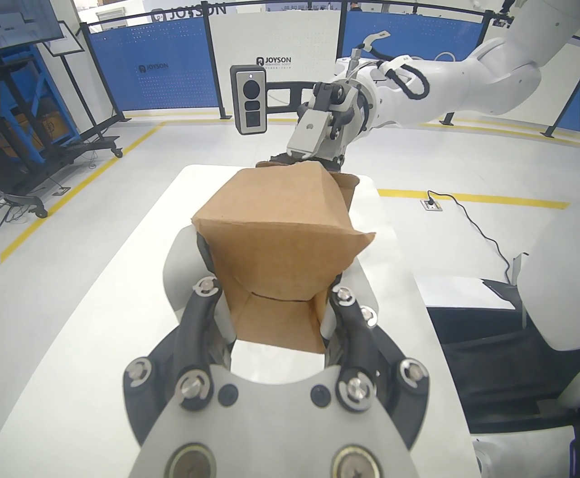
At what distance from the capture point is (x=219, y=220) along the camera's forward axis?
102 millimetres

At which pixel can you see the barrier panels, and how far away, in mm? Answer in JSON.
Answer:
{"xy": [271, 60], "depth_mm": 2400}

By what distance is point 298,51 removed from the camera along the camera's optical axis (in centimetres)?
230.8

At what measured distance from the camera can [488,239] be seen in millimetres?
1290

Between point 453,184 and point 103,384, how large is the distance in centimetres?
231.9

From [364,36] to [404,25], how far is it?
413mm

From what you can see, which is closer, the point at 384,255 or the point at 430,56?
the point at 384,255

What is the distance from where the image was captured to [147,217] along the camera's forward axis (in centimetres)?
52.0

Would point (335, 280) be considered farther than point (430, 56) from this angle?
No

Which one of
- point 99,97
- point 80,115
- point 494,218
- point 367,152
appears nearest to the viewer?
point 494,218

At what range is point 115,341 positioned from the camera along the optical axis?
0.316 metres

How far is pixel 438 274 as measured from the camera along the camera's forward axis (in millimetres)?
1132

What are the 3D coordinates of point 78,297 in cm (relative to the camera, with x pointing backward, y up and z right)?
(-104.2, -27.4, -100.6)

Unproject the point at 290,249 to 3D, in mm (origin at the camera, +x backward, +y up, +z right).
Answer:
(-100, -3, 6)

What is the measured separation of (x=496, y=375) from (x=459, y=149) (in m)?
2.478

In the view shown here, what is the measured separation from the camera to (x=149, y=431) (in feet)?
0.178

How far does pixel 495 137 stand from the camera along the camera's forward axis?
236.5 centimetres

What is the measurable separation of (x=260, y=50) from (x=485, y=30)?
2.418 m
